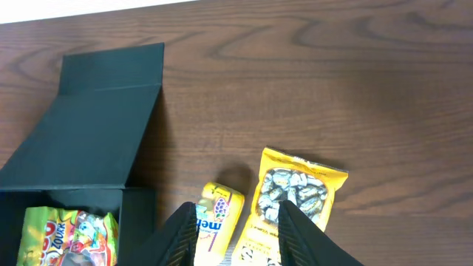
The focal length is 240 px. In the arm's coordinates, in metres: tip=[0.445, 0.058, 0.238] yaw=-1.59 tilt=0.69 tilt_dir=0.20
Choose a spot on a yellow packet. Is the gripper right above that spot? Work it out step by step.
Yellow packet: pixel (301, 181)
Spot straight below the gripper: (265, 200)
Error right in the image ≈ 0.046 m
Error up in the image ≈ 0.025 m
Image right, in the arm's axes = (cos(yaw), sin(yaw)) = (cos(-1.59), sin(-1.59)) = (-0.019, -1.000)
Image up, in the arm's axes = (-sin(yaw), cos(yaw)) = (1.000, -0.019)
Move = error right × image right + error up × image up = 0.046 × (-0.019, -1.000) + 0.025 × (1.000, -0.019) = (0.024, -0.046) m
Target = tip + move = (0.445, 0.058) + (0.024, -0.046) = (0.469, 0.012) m
Distance to move = √(0.024² + (-0.046)²) = 0.052 m
Lined up (within 0.02 m)? 0.052 ≥ 0.02, so no
